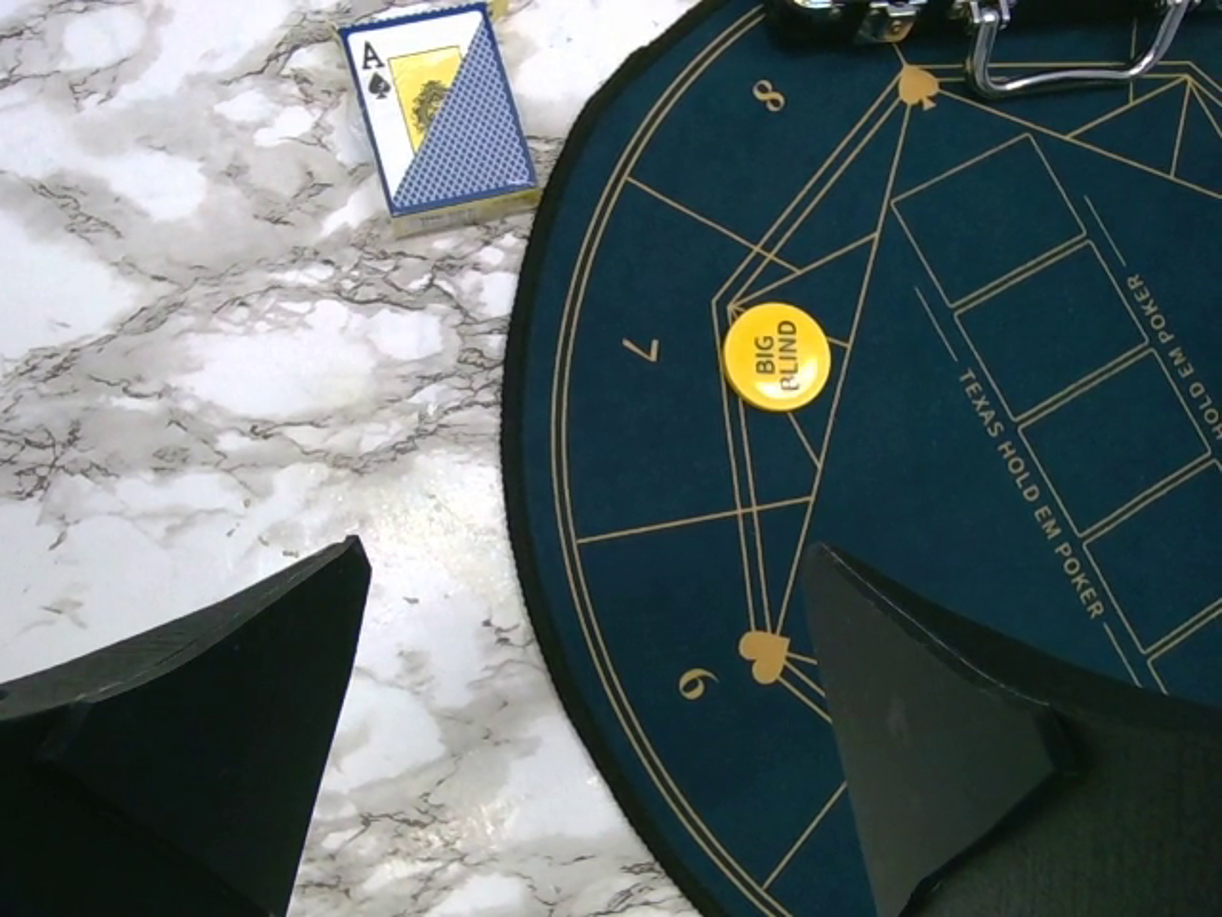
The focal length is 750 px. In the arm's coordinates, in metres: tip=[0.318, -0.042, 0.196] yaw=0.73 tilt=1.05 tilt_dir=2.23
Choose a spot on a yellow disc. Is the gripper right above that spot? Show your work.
Yellow disc: pixel (778, 352)
Spot straight below the gripper: (547, 581)
Gap right in the picture ~ 0.103 m
Gap up in the picture ~ 0.103 m
Picture right, in the arm's axes = (cos(yaw), sin(yaw)) = (cos(0.73), sin(0.73)) = (0.745, 0.667)
Picture up, in the arm's axes = (-sin(yaw), cos(yaw)) = (-0.667, 0.745)
Move = gap right * picture right + gap up * picture up = 0.103 * (0.745, 0.667) + 0.103 * (-0.667, 0.745) = (0.008, 0.145) m
Target = tip + move = (0.318, -0.042) + (0.008, 0.145) = (0.326, 0.103) m
Length of the move = sqrt(0.008**2 + 0.145**2) = 0.145 m
Lined up (within 0.02 m)? 0.145 >= 0.02, so no
